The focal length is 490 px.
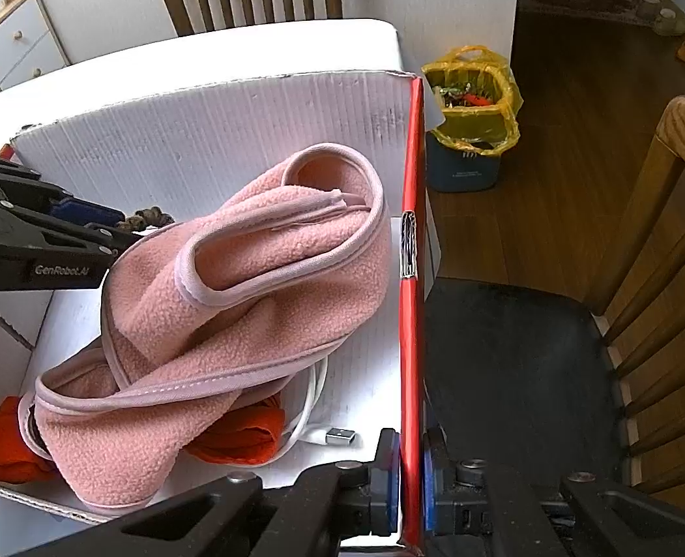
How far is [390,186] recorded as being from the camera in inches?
11.35

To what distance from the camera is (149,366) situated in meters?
0.200

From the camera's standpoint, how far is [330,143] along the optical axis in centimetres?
24.5

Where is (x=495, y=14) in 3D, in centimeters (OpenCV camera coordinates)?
(37.6, -71.1, 111.0)

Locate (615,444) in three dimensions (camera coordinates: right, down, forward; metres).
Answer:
(0.339, 0.205, 0.513)

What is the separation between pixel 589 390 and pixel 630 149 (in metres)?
1.155

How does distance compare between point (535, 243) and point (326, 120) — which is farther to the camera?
point (535, 243)

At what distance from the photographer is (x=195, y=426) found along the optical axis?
19.6 cm

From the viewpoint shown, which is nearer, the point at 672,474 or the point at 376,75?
the point at 376,75

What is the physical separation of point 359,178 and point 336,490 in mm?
175

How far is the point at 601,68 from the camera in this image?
1633mm

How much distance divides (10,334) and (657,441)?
0.636 m

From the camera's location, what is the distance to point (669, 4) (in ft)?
6.211

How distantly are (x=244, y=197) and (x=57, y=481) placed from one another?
0.672 feet

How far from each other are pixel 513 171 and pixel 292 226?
4.135 feet

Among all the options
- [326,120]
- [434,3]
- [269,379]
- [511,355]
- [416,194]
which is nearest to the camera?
[416,194]

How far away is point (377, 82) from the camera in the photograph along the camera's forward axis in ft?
0.762

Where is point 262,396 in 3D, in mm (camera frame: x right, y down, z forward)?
(-38, 55, 222)

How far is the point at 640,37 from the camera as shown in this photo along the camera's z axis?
1.793m

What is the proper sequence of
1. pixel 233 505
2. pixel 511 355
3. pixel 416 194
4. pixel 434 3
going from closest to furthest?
pixel 233 505 < pixel 416 194 < pixel 511 355 < pixel 434 3

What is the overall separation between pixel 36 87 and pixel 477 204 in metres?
1.073

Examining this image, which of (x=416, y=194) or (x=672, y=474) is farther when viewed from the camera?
(x=672, y=474)

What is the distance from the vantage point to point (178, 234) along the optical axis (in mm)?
232
